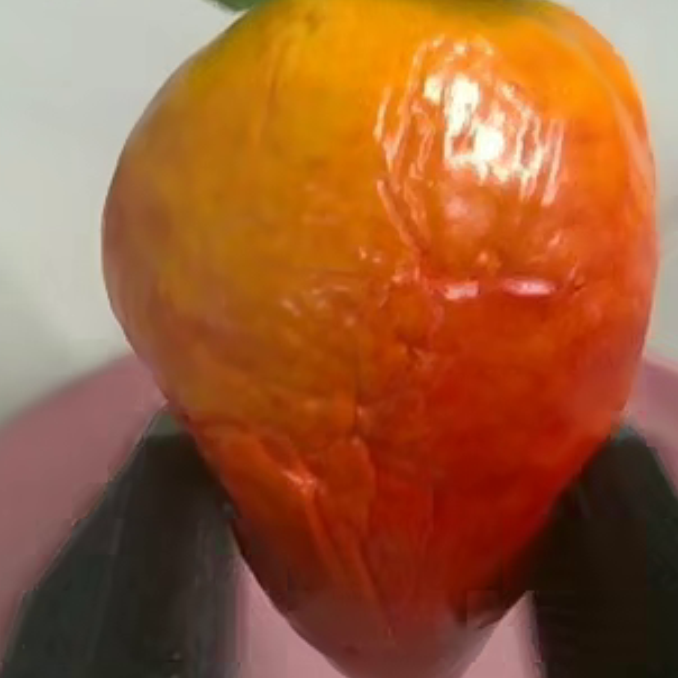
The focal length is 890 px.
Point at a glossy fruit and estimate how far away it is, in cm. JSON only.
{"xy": [380, 227], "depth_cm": 6.4}
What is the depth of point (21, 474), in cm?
16.7
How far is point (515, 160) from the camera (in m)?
0.065
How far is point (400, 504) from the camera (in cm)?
6.9
